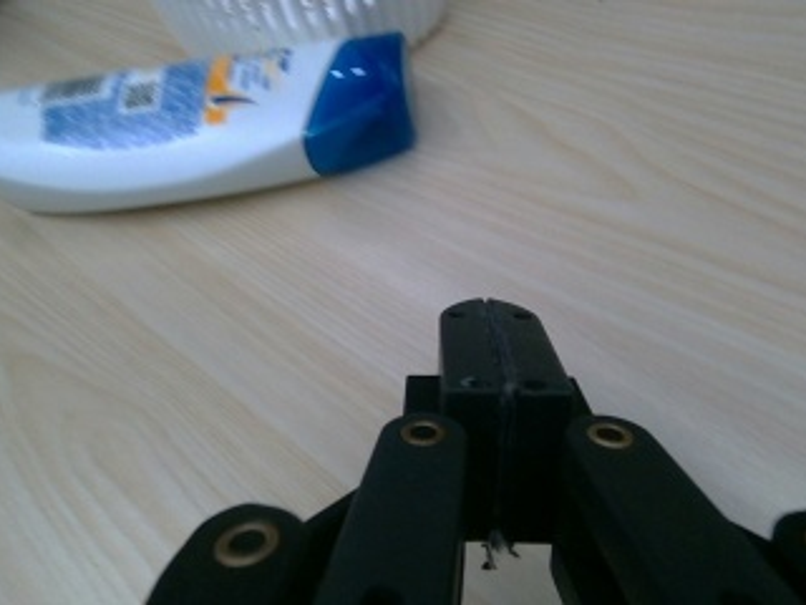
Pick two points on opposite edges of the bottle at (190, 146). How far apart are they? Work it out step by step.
Real size ≈ 5.1 cm
Edge pixels: (178, 64), (198, 198)
Apparent size = √((198 − 178)² + (198 − 64)²) = 135 px
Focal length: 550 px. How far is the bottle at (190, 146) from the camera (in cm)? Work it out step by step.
Depth = focal length × real size / apparent size = 550 × 5.1 / 135 = 20.8 cm
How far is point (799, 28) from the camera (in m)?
0.22
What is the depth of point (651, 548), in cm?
5.1
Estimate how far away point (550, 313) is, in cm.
16.8
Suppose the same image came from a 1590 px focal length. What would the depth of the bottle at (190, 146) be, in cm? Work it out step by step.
Depth = focal length × real size / apparent size = 1590 × 5.1 / 135 = 60.1 cm
